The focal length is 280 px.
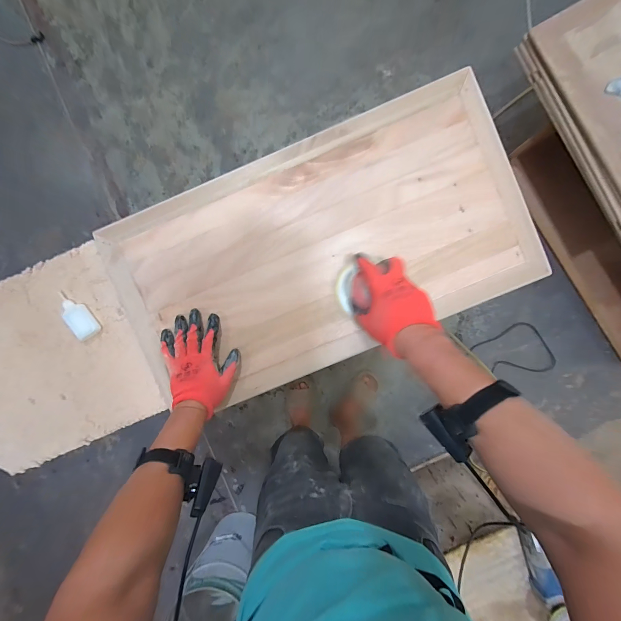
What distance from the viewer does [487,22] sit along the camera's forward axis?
1160mm

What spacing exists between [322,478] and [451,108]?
75.7cm

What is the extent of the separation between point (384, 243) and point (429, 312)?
175mm

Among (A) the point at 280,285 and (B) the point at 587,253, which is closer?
(A) the point at 280,285

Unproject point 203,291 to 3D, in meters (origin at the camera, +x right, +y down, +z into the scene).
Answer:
(-0.198, -0.035, 0.520)

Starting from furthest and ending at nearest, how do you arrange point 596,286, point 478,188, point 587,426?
point 596,286 > point 587,426 > point 478,188

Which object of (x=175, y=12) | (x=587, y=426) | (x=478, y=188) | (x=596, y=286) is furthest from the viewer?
(x=175, y=12)

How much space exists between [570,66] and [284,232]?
3.376 feet

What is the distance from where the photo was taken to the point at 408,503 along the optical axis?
0.541 metres

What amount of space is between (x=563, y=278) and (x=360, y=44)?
4.394ft

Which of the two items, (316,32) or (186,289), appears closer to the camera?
(186,289)

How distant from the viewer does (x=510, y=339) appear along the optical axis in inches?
47.96

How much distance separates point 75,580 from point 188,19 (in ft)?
6.295

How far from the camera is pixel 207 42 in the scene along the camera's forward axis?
1300 mm

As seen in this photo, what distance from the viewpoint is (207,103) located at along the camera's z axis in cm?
129.2

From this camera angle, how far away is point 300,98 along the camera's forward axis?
1.273m

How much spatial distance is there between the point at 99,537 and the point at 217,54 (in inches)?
68.91

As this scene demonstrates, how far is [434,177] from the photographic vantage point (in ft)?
1.656

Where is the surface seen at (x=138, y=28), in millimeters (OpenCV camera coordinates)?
(-797, -1308, 1307)

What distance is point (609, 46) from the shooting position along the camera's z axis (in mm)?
813

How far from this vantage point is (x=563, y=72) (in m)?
0.815

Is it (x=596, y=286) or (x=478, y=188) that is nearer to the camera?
(x=478, y=188)

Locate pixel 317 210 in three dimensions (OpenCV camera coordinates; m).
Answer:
(0.012, -0.182, 0.513)
